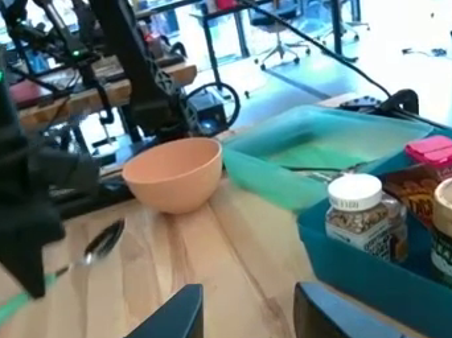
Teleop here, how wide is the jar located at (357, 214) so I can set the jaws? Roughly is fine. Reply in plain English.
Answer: The width of the jar located at (357, 214) is 2 in.
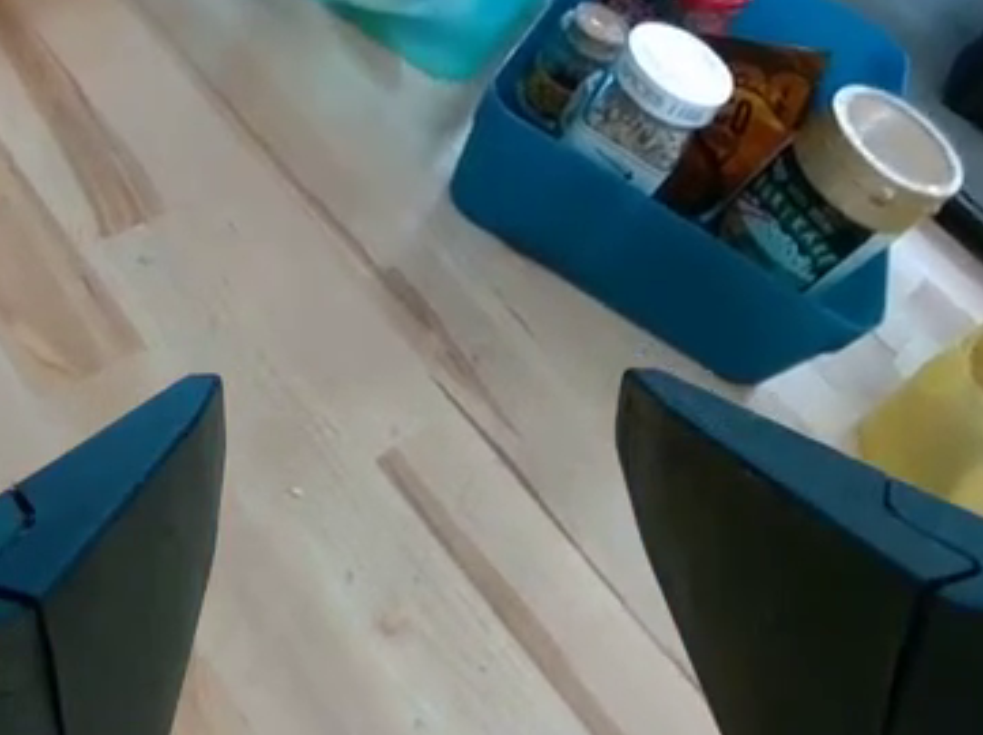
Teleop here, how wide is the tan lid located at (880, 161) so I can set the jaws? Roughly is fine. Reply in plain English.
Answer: The width of the tan lid located at (880, 161) is 2 in.
